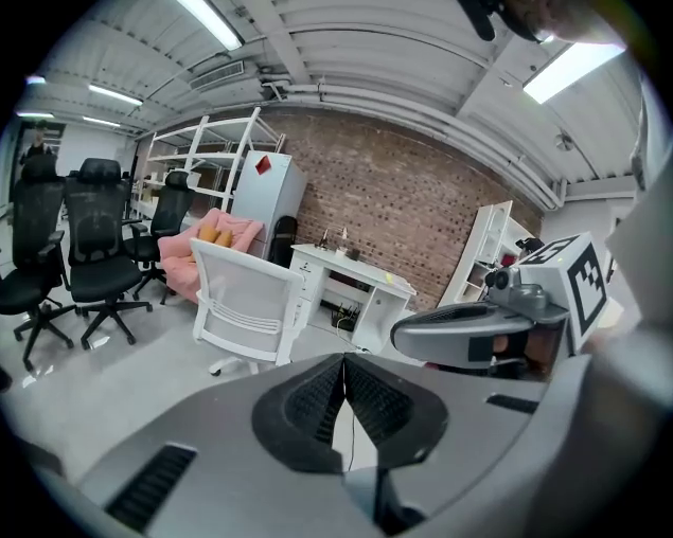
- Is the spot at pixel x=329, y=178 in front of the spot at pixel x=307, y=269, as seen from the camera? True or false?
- False.
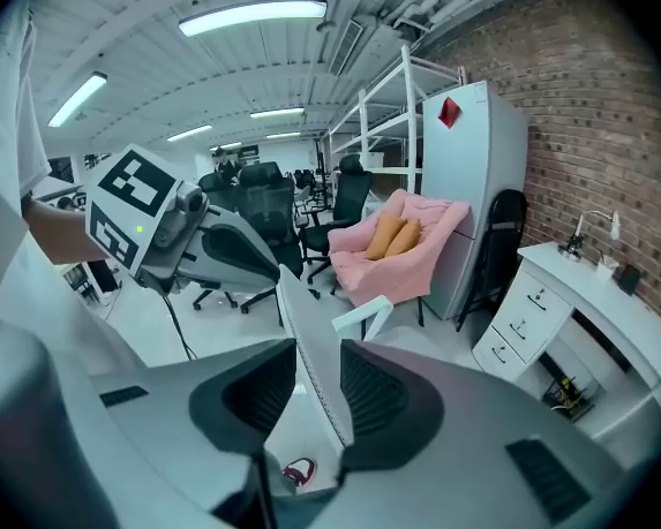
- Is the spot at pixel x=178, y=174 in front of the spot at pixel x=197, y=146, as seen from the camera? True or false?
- True.
